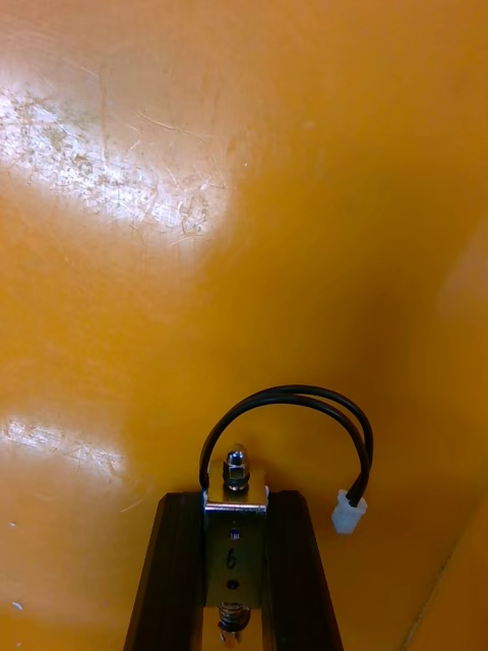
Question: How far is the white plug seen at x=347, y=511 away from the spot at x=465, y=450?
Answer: Looks like 33 mm.

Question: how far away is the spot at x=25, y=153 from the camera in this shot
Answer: I'd estimate 85 mm.

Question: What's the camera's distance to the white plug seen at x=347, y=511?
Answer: Roughly 100 mm.

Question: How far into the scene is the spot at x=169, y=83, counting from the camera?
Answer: Approximately 82 mm.

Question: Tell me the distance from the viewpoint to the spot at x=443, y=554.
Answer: It's 105 mm away.

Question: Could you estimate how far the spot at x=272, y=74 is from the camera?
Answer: Its depth is about 81 mm.

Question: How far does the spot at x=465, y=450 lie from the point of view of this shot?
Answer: 98 mm or so.

